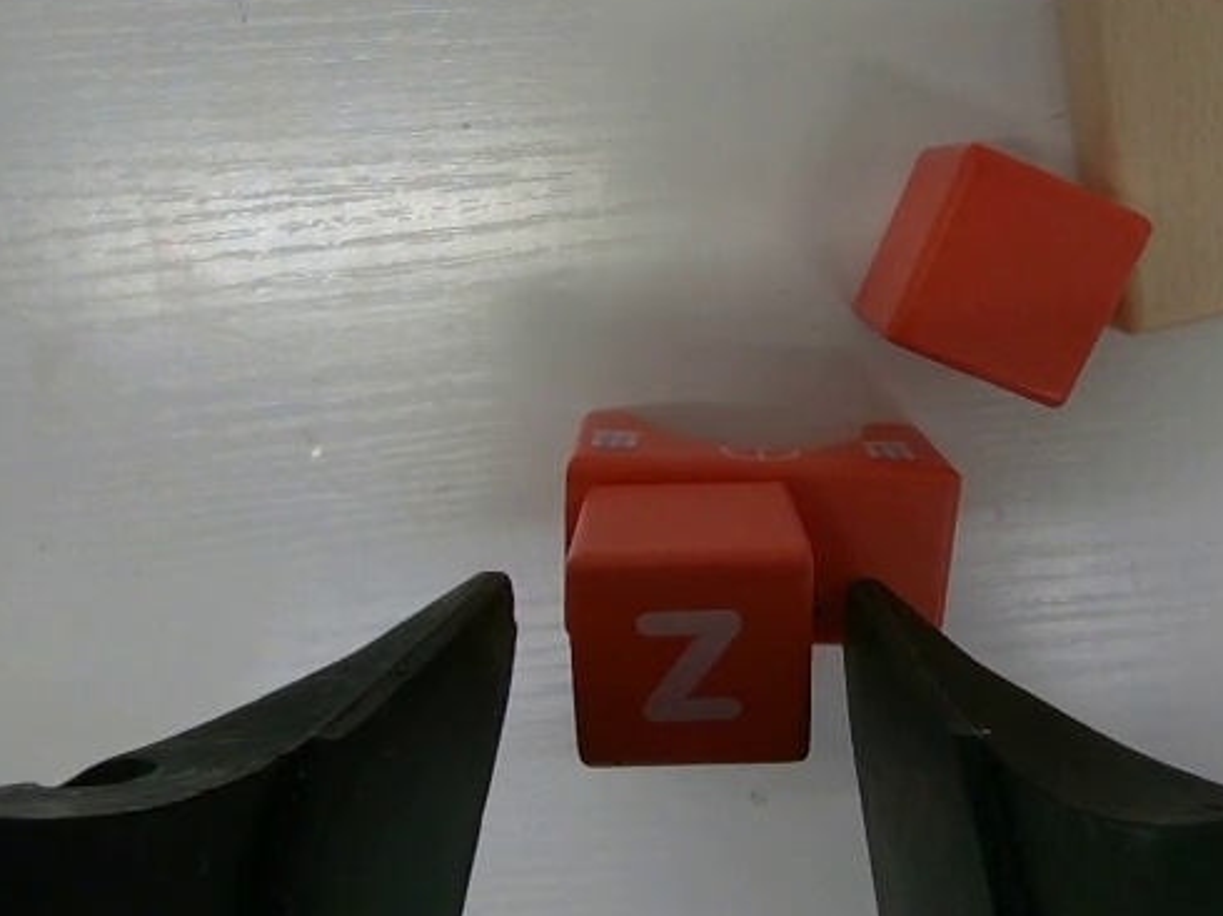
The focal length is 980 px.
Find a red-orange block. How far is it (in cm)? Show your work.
Location: (1004, 268)
Opposite edges: (892, 223), (1110, 318)
Apparent size = √((1110 - 892)² + (318 - 223)²) = 238 px
Real size ≈ 3.6 cm
Depth = focal length × real size / apparent size = 980 × 3.6 / 238 = 14.8 cm
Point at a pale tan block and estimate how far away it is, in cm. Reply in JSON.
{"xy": [1176, 8], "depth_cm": 14.2}
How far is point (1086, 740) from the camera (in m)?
0.09
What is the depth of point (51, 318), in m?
0.16
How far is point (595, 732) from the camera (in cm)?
11.5
